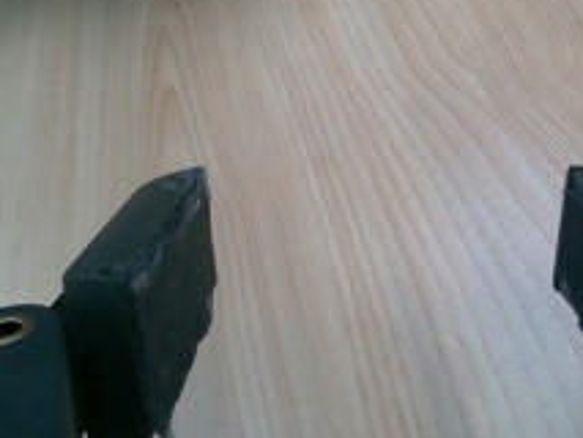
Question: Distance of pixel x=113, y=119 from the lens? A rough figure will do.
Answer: roughly 28 cm

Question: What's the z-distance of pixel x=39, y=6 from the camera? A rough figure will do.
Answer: roughly 36 cm

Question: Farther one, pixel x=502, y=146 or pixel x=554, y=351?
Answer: pixel x=502, y=146

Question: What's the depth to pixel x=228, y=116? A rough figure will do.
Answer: roughly 26 cm

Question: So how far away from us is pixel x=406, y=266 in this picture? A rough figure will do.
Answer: roughly 20 cm

